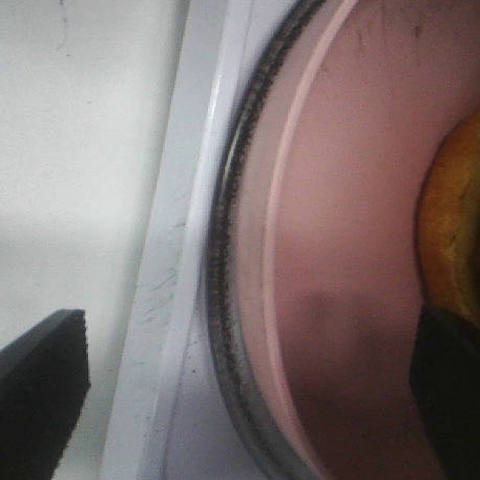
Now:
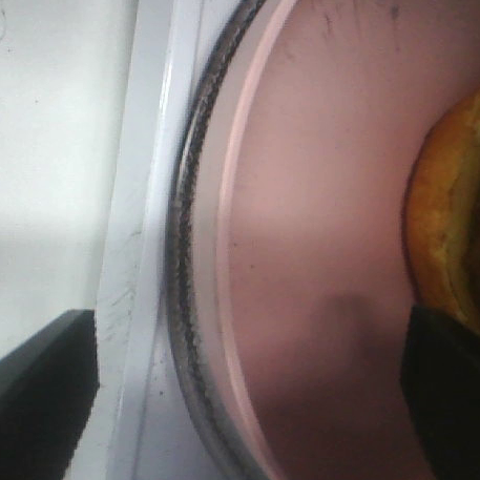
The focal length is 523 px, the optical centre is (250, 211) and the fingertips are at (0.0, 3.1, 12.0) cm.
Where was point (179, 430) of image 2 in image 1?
[210, 404]
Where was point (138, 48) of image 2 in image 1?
[186, 56]
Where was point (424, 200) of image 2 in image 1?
[437, 203]
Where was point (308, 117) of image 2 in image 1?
[337, 125]
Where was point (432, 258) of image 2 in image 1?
[441, 257]
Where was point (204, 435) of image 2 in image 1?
[233, 408]
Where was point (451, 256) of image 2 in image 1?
[458, 255]
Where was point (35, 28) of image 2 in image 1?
[92, 36]
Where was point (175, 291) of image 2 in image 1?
[213, 277]
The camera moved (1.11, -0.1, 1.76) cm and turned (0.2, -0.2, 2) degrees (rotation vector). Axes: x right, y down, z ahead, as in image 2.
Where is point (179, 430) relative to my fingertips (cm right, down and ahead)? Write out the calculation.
Same point in image 1: (210, 404)
Lens distortion: small
With the camera's turn undone = (210, 404) rotated by (-0.2, 0.2, -2) degrees = (219, 407)
Shift in x = 219 - 179 = 40 px
Pixels from centre = 219 - 250 = -31 px
Depth = (focal length * move right - pixels from centre * move ahead) / shift = (523 * 1.11 - (-31) * 1.76) / 40 = (580.53 - (-54.56)) / 40 = 635.09 / 40 = 15.9 cm
Right of the camera = (x - centre x) * depth / focal length = (179 - 250) * 15.9 / 523 = -2.2 cm
Down from the camera = (y - centre y) * depth / focal length = (430 - 211) * 15.9 / 523 = 6.7 cm
Offset = (right, down, depth) - fingertips = (-2.2, 6.7, 15.9) - (0.0, 3.1, 12.0) = (-2.2, 3.6, 3.9) cm
Would the fingertips close on that exact spot? no
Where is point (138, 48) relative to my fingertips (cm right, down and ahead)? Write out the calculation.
Same point in image 1: (186, 56)
Lens distortion: small
With the camera's turn undone = (186, 56) rotated by (-0.2, 0.2, -2) degrees = (183, 60)
Shift in x = 183 - 138 = 45 px
Pixels from centre = 183 - 250 = -67 px
Depth = (focal length * move right - pixels from centre * move ahead) / shift = (523 * 1.11 - (-67) * 1.76) / 45 = (580.53 - (-117.92)) / 45 = 698.45 / 45 = 15.5 cm
Right of the camera = (x - centre x) * depth / focal length = (138 - 250) * 15.5 / 523 = -3.3 cm
Down from the camera = (y - centre y) * depth / focal length = (48 - 211) * 15.5 / 523 = -4.8 cm
Offset = (right, down, depth) - fingertips = (-3.3, -4.8, 15.5) - (0.0, 3.1, 12.0) = (-3.3, -7.9, 3.5) cm
Would the fingertips close on that exact spot? no
